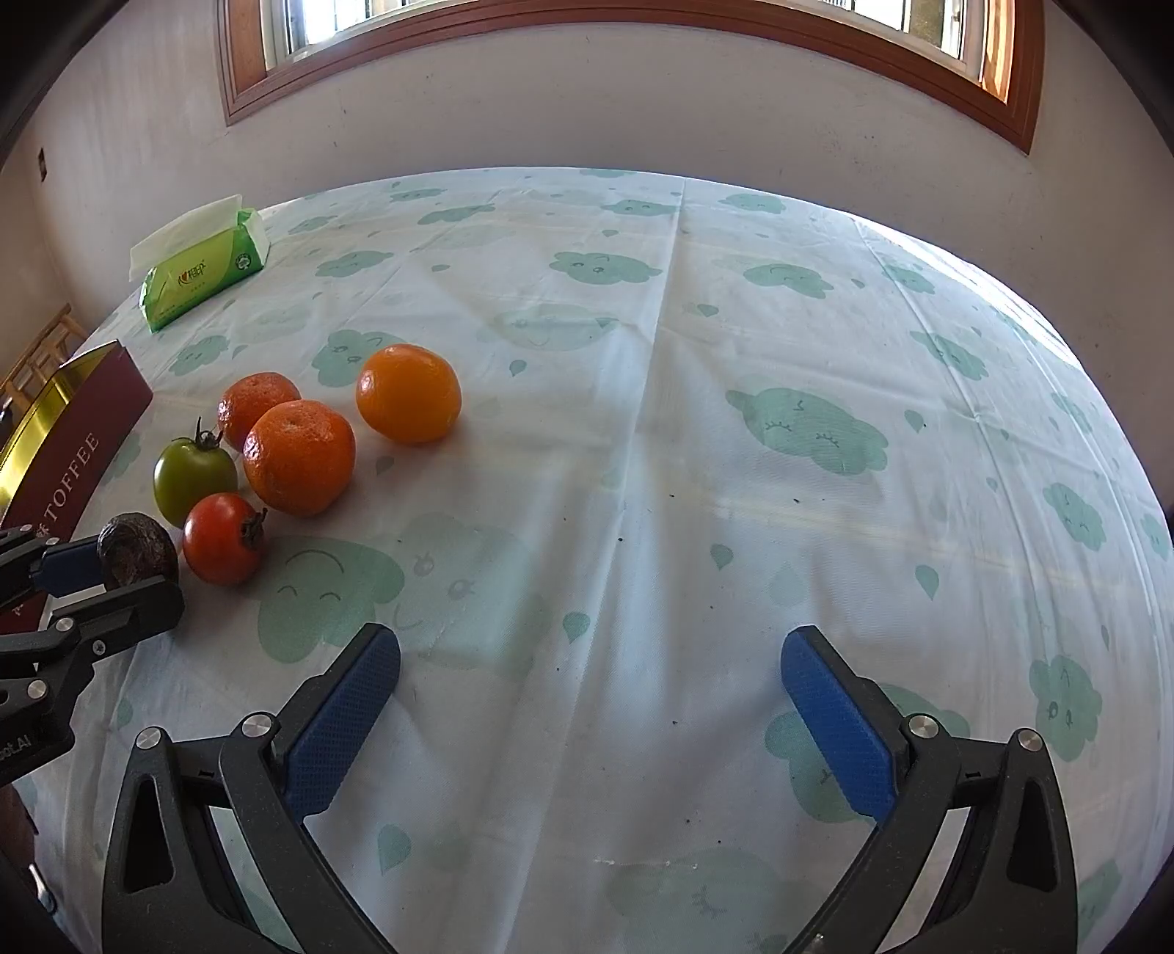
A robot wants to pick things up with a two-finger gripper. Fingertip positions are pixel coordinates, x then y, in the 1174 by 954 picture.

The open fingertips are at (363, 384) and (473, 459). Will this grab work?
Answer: Yes

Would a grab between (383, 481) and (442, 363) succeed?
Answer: Yes

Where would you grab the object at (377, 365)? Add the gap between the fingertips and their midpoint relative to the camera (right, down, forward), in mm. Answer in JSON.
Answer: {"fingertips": [[343, 412], [497, 418]], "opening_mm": 65, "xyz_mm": [-64, -31, 155]}

